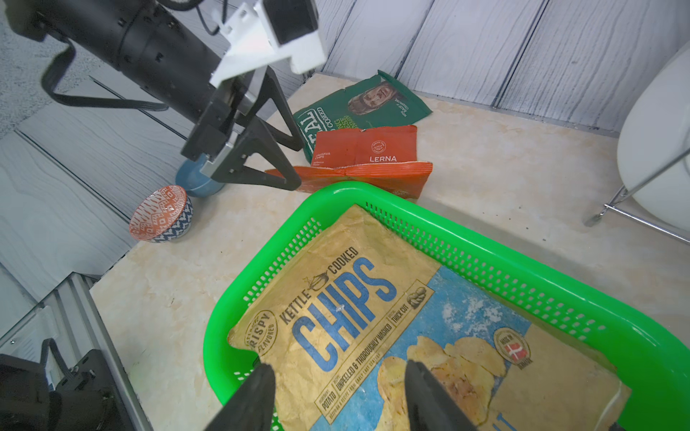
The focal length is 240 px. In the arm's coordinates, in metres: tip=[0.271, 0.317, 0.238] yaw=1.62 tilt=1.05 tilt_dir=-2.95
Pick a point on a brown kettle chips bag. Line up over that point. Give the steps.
Brown kettle chips bag: at (362, 306)
Going straight down, the gripper lands at: (379, 383)
Offset right in the image ≈ -0.011 m
Offset up in the image ≈ 0.061 m
Image right, in the arm's axes = (cos(yaw), sin(yaw)) = (cos(1.62), sin(1.62)) = (-0.049, 0.999)
Image up, in the arm's axes = (-sin(yaw), cos(yaw)) = (-0.999, -0.049)
Move = offset right × image right + offset up × image up = -0.011 × (-0.049, 0.999) + 0.061 × (-0.999, -0.049) = (-0.060, -0.014) m
Target = tip + move = (0.271, 0.317) + (-0.060, -0.014) = (0.211, 0.303) m
Distance to move = √((-0.060)² + (-0.014)²) = 0.062 m
Already lined up (within 0.02 m)? 0.062 ≥ 0.02, so no
